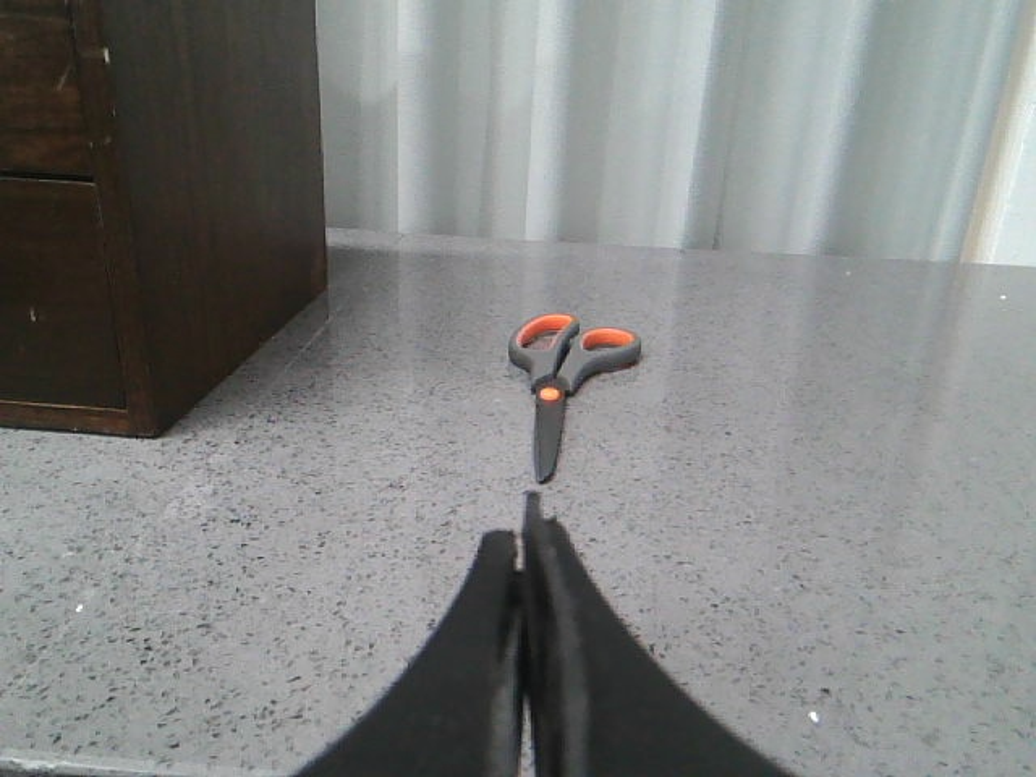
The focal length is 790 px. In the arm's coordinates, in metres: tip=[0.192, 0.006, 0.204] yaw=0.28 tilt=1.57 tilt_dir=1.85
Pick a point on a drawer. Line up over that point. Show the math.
Drawer: at (59, 352)
Going straight down, the gripper lands: below the image
Gap right in the image ≈ -0.199 m
Gap up in the image ≈ 0.227 m
Image right, in the arm's axes = (cos(yaw), sin(yaw)) = (cos(0.28), sin(0.28)) = (0.961, 0.276)
Image up, in the arm's axes = (-sin(yaw), cos(yaw)) = (-0.276, 0.961)
Move = gap right × image right + gap up × image up = -0.199 × (0.961, 0.276) + 0.227 × (-0.276, 0.961) = (-0.254, 0.163) m
Target = tip + move = (0.192, 0.006) + (-0.254, 0.163) = (-0.062, 0.169) m
Length of the move = √((-0.254)² + 0.163²) = 0.302 m
Lined up already (within 0.02 m)? 0.302 ≥ 0.02, so no
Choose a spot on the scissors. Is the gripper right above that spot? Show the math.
Scissors: at (559, 360)
Going straight down, the gripper lands: below the image
Gap right in the image ≈ 0.022 m
Gap up in the image ≈ 0.339 m
Image right, in the arm's axes = (cos(yaw), sin(yaw)) = (cos(0.28), sin(0.28)) = (0.961, 0.276)
Image up, in the arm's axes = (-sin(yaw), cos(yaw)) = (-0.276, 0.961)
Move = gap right × image right + gap up × image up = 0.022 × (0.961, 0.276) + 0.339 × (-0.276, 0.961) = (-0.072, 0.332) m
Target = tip + move = (0.192, 0.006) + (-0.072, 0.332) = (0.120, 0.338) m
Length of the move = √((-0.072)² + 0.332²) = 0.340 m
Lined up (within 0.02 m)? 0.340 ≥ 0.02, so no
